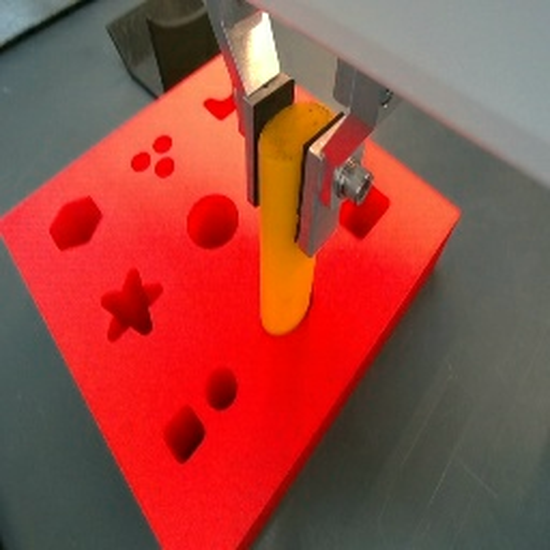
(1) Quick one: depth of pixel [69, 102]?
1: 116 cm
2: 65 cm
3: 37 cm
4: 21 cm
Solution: 3
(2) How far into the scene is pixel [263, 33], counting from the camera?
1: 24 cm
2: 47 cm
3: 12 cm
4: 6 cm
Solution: 3
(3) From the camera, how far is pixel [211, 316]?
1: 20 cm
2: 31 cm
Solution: 1
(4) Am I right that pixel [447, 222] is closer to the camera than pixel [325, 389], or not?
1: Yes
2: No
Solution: 2
